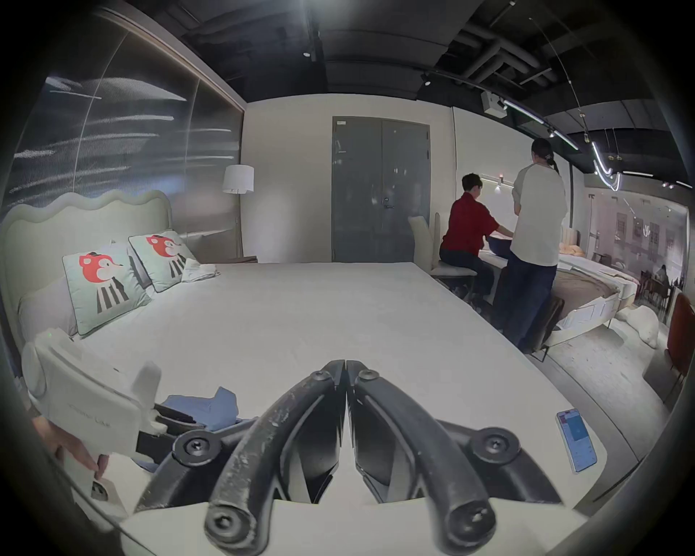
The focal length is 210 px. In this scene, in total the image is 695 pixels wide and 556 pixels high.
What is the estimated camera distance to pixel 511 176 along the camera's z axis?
251.9cm

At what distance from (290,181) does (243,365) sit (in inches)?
107.08

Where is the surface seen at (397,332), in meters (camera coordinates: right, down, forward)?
(0.142, 0.152, 0.557)

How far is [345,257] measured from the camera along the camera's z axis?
9.632 ft

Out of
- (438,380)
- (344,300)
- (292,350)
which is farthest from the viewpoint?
(344,300)

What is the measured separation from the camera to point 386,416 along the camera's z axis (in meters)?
0.061

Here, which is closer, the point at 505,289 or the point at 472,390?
the point at 472,390

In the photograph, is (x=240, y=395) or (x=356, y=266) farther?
(x=356, y=266)

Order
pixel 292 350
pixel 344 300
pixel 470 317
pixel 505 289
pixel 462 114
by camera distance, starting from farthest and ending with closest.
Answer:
pixel 462 114
pixel 505 289
pixel 344 300
pixel 470 317
pixel 292 350

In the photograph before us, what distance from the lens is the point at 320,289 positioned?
0.878 metres

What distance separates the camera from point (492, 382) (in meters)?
0.335

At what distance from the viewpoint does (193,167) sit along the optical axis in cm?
151.9

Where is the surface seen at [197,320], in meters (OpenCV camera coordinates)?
(-0.502, 0.141, 0.561)

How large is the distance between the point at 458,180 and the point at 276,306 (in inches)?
123.67

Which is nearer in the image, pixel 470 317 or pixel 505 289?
pixel 470 317

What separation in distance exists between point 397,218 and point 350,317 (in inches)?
97.11

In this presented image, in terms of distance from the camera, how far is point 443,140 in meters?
2.432

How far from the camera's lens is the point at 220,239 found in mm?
2211

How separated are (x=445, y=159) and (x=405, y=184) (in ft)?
2.592

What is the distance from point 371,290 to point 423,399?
57.7 cm

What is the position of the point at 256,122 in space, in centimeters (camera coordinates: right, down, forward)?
(-134.6, -231.4, 227.9)

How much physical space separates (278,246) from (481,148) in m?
3.554

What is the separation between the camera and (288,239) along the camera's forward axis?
2808mm
